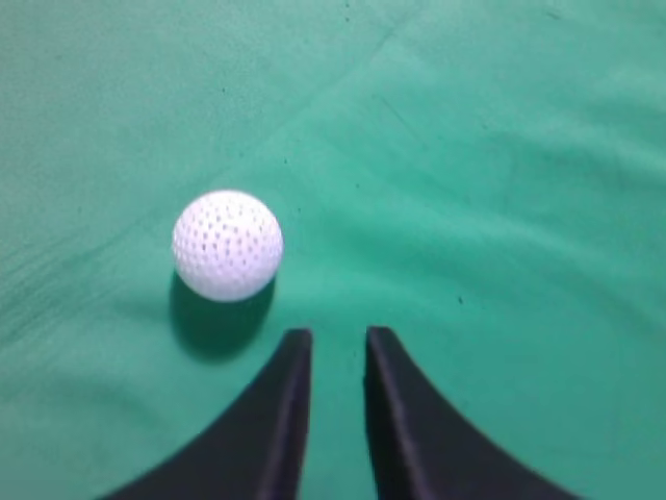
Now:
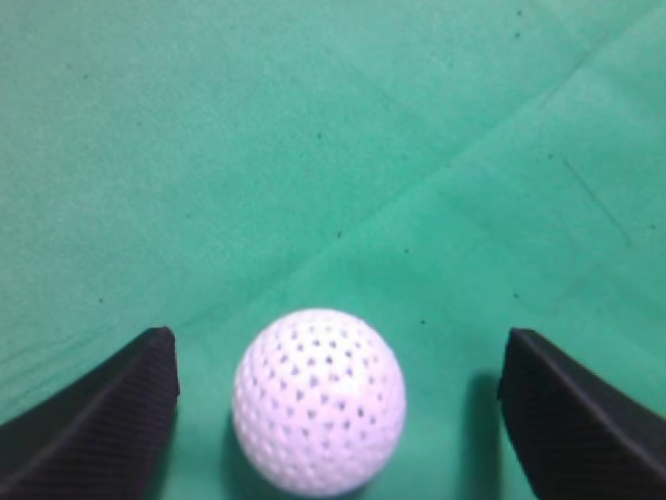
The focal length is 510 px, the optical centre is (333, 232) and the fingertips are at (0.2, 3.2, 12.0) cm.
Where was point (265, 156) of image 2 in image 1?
[187, 105]
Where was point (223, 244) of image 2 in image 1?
[162, 165]
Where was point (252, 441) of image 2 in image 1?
[184, 261]
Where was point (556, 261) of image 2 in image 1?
[381, 162]
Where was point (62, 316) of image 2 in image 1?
[52, 221]
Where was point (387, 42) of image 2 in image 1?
[264, 27]
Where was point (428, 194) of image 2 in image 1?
[298, 124]
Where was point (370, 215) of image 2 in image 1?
[261, 140]
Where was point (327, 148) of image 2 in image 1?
[229, 98]
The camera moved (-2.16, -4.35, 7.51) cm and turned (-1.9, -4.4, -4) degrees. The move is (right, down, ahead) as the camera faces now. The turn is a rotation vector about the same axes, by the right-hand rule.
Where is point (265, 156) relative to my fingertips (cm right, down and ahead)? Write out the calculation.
Match in image 1: (187, 105)
Lens distortion: small
With the camera's turn undone = (187, 105) rotated by (1.9, 4.4, 4) degrees = (237, 81)
Shift in y = 81 − 156 = -75 px
Pixels from centre = 81 − 232 = -151 px
Depth = (focal length × move down − pixels from centre × move ahead) / shift = (510 × (-4.35) − (-151) × 7.51) / (-75) = (-2218.5 − (-1134.01)) / (-75) = -1084.49 / (-75) = 14.5 cm
Right of the camera = (x − centre x) × depth / focal length = (265 − 333) × 14.5 / 510 = -1.9 cm
Down from the camera = (y − centre y) × depth / focal length = (156 − 232) × 14.5 / 510 = -2.2 cm
From the fingertips = (right, down, depth) − fingertips = (-1.9, -2.2, 14.5) − (0.2, 3.2, 12.0) = (-2.1, -5.4, 2.5) cm
Between the fingers? no
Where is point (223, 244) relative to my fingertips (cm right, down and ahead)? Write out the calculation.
Match in image 1: (162, 165)
Lens distortion: small
With the camera's turn undone = (162, 165) rotated by (1.9, 4.4, 4) degrees = (209, 139)
Shift in y = 139 − 244 = -105 px
Pixels from centre = 139 − 232 = -93 px
Depth = (focal length × move down − pixels from centre × move ahead) / shift = (510 × (-4.35) − (-93) × 7.51) / (-105) = (-2218.5 − (-698.43)) / (-105) = -1520.07 / (-105) = 14.5 cm
Right of the camera = (x − centre x) × depth / focal length = (223 − 333) × 14.5 / 510 = -3.1 cm
Down from the camera = (y − centre y) × depth / focal length = (244 − 232) × 14.5 / 510 = 0.3 cm
From the fingertips = (right, down, depth) − fingertips = (-3.1, 0.3, 14.5) − (0.2, 3.2, 12.0) = (-3.3, -2.9, 2.5) cm
Between the fingers? no
